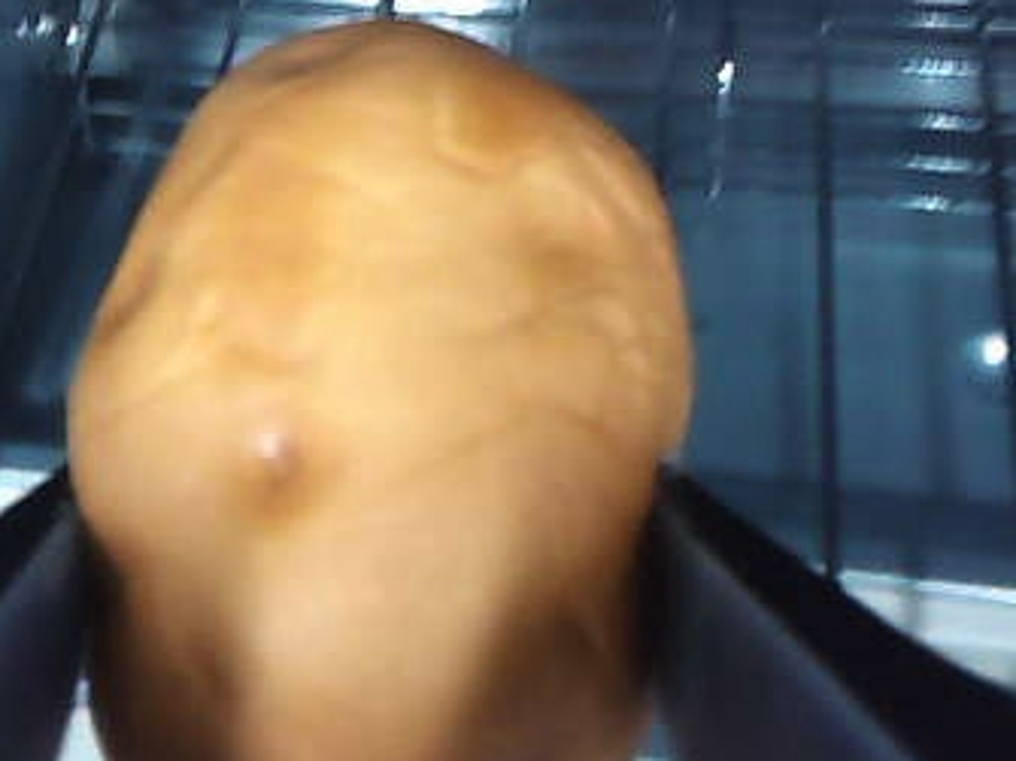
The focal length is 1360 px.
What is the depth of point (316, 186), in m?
0.113
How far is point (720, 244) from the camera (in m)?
0.259
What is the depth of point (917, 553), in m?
0.221
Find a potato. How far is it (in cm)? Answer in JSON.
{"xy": [386, 438], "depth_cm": 10.4}
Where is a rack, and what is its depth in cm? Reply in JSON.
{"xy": [972, 153], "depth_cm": 26.0}
